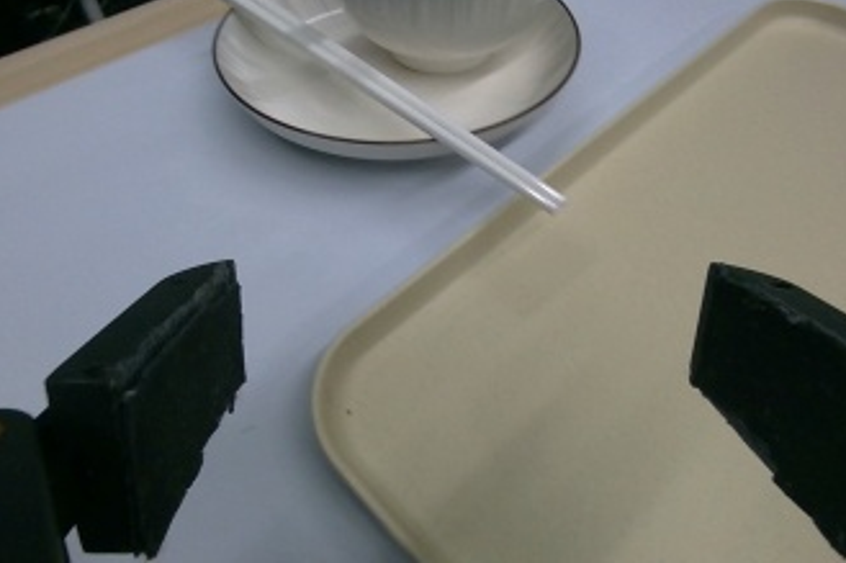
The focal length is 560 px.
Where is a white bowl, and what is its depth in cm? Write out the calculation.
Position in the image: (443, 11)
Endpoints: (348, 8), (538, 8)
Apparent size = 538 − 348 = 190 px
Actual size ≈ 8.7 cm
Depth = focal length × actual size ÷ apparent size = 560 × 8.7 ÷ 190 = 25.6 cm
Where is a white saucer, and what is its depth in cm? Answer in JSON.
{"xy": [307, 106], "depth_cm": 28.0}
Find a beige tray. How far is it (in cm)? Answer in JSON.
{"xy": [525, 440], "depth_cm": 17.9}
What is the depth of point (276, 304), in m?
0.217
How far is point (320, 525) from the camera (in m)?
0.166
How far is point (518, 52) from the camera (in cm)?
30.4
